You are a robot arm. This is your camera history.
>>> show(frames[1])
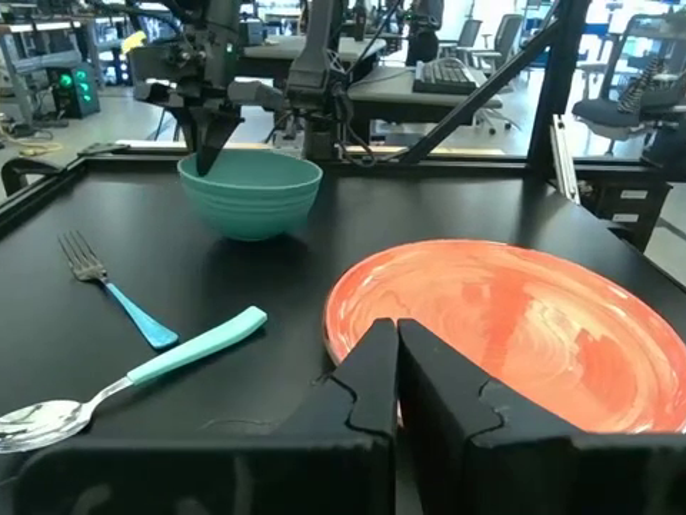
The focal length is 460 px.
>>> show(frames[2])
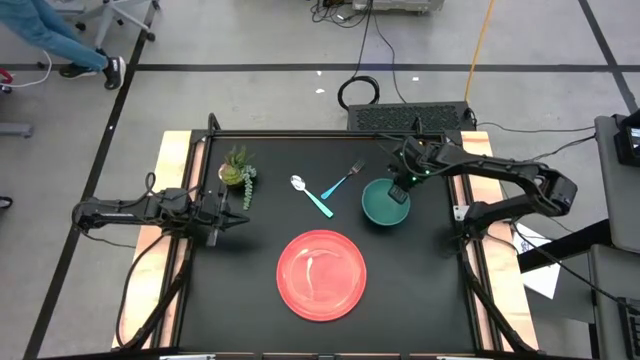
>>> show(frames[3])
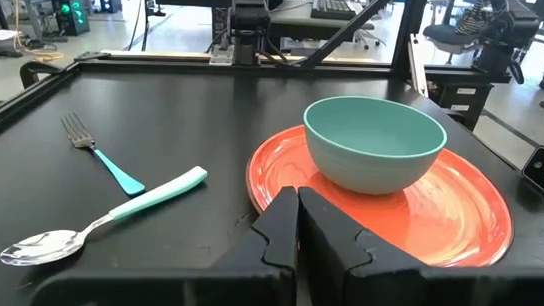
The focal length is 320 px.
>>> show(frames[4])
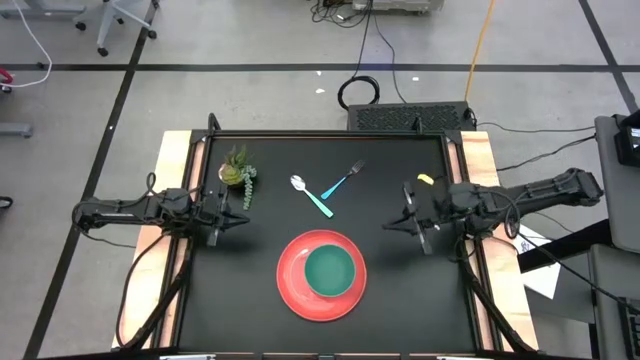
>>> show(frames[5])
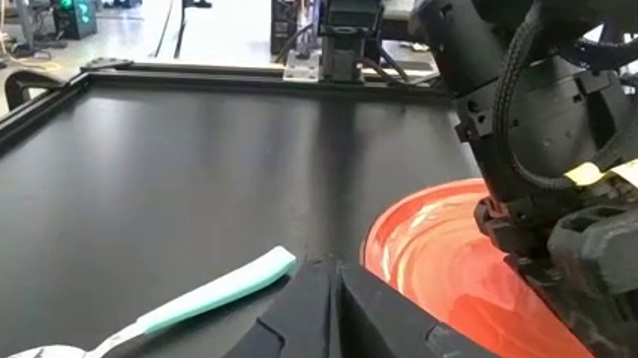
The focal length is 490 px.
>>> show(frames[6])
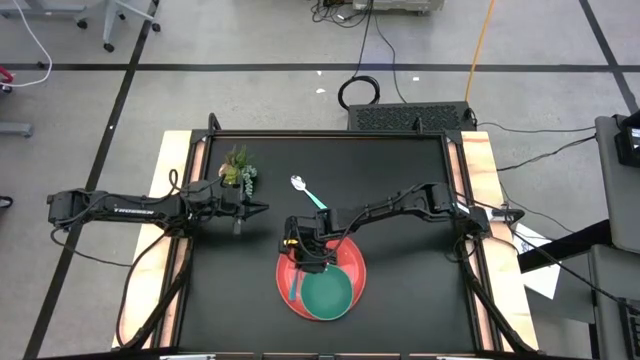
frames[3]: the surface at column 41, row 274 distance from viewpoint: 26.3 cm
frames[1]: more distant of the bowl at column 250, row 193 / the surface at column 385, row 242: the surface at column 385, row 242
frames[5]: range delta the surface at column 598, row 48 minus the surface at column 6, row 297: -9.0 cm
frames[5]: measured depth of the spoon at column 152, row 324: 26.7 cm
